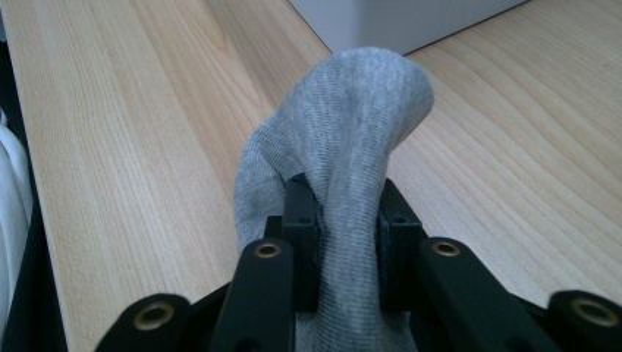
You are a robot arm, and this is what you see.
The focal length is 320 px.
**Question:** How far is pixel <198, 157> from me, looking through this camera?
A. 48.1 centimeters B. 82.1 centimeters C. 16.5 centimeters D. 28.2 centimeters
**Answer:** C.

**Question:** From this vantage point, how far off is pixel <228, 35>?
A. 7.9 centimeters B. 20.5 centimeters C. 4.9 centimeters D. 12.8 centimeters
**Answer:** B.

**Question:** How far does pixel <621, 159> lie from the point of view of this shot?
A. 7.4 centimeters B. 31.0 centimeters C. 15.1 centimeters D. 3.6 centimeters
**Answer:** C.

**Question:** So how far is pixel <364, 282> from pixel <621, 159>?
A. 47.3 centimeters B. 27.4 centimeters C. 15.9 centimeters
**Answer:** C.

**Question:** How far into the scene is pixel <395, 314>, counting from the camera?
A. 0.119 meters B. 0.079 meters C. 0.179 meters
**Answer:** B.

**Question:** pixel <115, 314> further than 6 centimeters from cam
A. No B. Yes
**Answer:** B.

